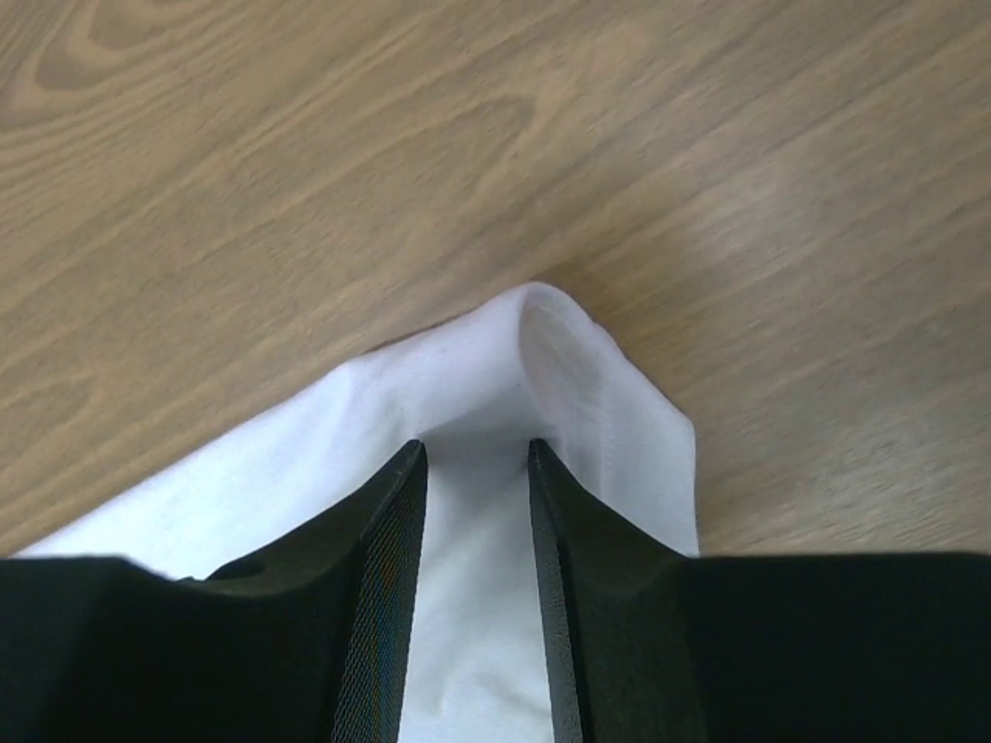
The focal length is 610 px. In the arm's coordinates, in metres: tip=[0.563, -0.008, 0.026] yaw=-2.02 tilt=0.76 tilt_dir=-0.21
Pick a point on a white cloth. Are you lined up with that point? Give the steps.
White cloth: at (517, 370)
Where the gripper would land if lowered straight down: (479, 450)
Gap right in the image ≈ 0.011 m
Gap up in the image ≈ 0.022 m
Image right, in the arm's axes = (cos(yaw), sin(yaw)) = (cos(-2.02), sin(-2.02)) = (-0.434, -0.901)
Image up, in the arm's axes = (-sin(yaw), cos(yaw)) = (0.901, -0.434)
Move = gap right * image right + gap up * image up = 0.011 * (-0.434, -0.901) + 0.022 * (0.901, -0.434) = (0.015, -0.019) m
Target = tip + move = (0.563, -0.008) + (0.015, -0.019) = (0.578, -0.027) m
Length of the move = sqrt(0.015^2 + (-0.019)^2) = 0.024 m
Lined up (within 0.02 m)? 0.024 >= 0.02, so no
